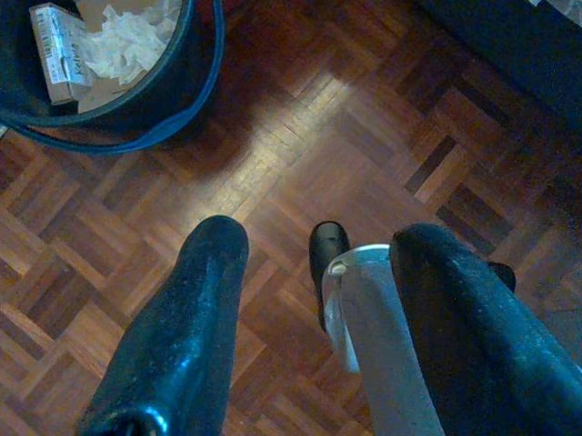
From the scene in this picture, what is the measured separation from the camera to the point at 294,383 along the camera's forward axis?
63.7 cm

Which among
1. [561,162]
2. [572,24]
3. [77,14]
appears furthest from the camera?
[561,162]

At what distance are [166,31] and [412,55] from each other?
0.409 meters

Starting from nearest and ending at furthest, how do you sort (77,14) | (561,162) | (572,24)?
1. (572,24)
2. (77,14)
3. (561,162)

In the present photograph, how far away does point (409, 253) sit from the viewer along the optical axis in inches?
3.64

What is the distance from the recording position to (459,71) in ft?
2.078

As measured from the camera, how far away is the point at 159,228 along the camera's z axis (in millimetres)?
644

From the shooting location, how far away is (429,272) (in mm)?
79

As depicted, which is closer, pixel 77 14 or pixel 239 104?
pixel 77 14

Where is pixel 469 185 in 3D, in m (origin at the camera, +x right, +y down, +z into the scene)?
(0.316, -0.059, 0.635)

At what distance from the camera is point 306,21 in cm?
63.8

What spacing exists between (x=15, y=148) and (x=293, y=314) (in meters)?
0.569

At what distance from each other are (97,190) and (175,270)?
0.658 metres

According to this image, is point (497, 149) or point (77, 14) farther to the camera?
point (497, 149)

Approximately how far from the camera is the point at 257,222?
2.099 feet

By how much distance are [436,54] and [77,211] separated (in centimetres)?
68.8

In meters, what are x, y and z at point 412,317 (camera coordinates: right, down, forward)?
(0.031, 0.024, 0.091)

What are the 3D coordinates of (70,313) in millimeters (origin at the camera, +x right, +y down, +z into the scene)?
(-386, 166, 649)

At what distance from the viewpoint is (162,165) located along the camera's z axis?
25.31 inches

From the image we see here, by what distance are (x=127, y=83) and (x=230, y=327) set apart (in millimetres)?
513

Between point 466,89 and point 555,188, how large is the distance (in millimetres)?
233

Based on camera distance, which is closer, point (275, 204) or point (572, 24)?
point (572, 24)

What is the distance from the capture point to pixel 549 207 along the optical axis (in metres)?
0.634
